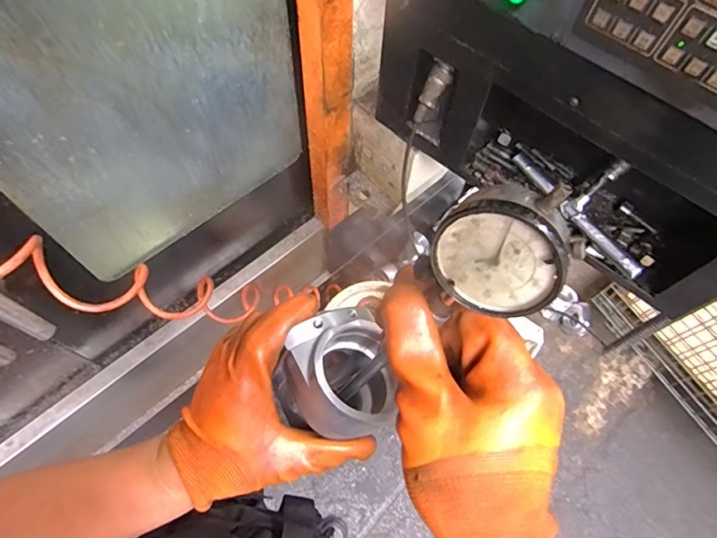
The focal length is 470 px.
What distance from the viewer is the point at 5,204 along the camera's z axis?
1.942ft

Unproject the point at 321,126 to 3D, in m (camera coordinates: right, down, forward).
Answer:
(-0.068, -0.264, 0.872)

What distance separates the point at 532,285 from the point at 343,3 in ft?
2.041

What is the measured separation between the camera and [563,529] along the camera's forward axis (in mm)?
1528

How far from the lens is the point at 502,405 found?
212 mm

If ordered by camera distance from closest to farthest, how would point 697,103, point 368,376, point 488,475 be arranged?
1. point 488,475
2. point 368,376
3. point 697,103

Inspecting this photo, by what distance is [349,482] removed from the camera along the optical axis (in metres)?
1.429

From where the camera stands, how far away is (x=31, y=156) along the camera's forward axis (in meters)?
0.570

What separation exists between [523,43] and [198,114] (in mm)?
466

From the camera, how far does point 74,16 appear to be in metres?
0.497

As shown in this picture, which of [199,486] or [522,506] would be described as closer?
[522,506]

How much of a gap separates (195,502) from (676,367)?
181.7cm

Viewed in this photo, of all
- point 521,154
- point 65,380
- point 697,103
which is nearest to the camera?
point 697,103

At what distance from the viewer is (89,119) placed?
58.8 centimetres

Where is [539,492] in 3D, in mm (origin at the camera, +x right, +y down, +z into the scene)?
(81, 101, 212)

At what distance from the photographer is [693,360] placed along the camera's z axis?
1.580m

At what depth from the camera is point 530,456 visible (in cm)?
21.2

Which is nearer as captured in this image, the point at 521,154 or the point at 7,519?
the point at 7,519

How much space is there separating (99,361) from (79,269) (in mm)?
321

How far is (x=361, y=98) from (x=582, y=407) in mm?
1562

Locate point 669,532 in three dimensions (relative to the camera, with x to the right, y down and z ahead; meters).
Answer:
(1.094, 0.928, 1.660)

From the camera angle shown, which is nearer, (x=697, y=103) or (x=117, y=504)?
(x=117, y=504)

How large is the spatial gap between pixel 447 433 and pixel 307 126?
750mm
